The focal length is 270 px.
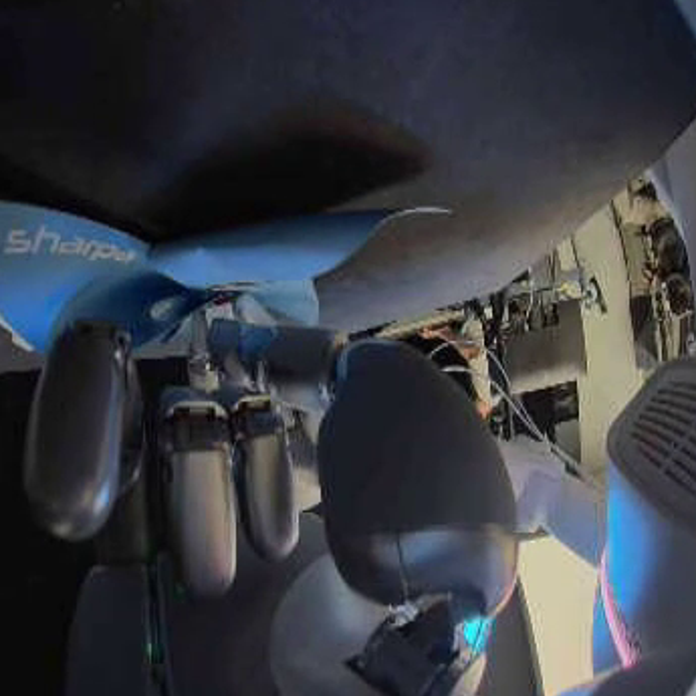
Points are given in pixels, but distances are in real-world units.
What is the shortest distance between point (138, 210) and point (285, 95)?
2.72 inches

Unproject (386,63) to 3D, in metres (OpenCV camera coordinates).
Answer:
(0.015, -0.068, 0.066)

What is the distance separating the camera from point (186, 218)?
0.102 metres

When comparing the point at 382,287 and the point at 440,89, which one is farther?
the point at 382,287

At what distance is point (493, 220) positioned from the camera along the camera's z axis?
0.695 ft

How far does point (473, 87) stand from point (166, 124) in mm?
104

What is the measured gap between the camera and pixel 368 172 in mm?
117

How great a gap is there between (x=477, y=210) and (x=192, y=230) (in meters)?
0.190

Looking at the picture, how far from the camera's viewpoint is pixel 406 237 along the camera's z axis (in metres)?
0.204

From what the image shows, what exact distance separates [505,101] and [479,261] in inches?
10.36

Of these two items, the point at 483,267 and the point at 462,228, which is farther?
the point at 483,267

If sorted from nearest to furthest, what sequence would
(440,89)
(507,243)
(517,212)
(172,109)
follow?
(172,109), (440,89), (517,212), (507,243)

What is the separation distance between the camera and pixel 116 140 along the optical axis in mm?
52

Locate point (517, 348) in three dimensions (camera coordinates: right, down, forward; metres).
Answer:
(0.937, -0.006, 1.375)

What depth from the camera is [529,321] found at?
54.34 inches

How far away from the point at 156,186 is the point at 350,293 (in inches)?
10.19

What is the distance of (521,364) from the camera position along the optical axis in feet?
4.412

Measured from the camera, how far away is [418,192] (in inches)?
5.73

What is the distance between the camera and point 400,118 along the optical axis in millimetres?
90

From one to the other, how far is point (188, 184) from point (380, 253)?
0.539 ft

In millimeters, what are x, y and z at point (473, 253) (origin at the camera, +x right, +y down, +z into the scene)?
(143, -84, 290)

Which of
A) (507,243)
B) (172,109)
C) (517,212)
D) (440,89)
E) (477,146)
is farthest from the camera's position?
(507,243)

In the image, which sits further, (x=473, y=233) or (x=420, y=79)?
(x=473, y=233)
